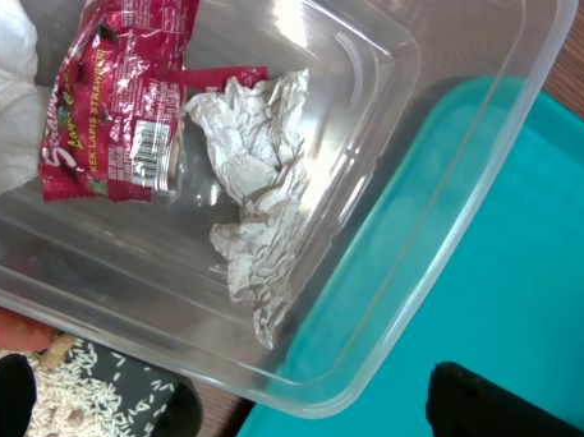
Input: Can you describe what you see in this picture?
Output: A clear plastic container holding a shiny red snack packet, a crumpled silvery wrapper and something white sits partly over a teal surface, with white grains in a dark container at the lower left.
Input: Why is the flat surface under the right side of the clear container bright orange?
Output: It isn't orange; the surface under the right side of the container is teal.
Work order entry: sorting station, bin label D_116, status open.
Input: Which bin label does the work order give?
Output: D_116
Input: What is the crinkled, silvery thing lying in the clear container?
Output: It looks like a crumpled piece of foil or foil-like wrapper.
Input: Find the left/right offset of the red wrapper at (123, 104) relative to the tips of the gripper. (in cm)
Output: 5.2 centimetres to the left.
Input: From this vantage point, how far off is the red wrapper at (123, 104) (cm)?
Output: Around 20.0 centimetres.
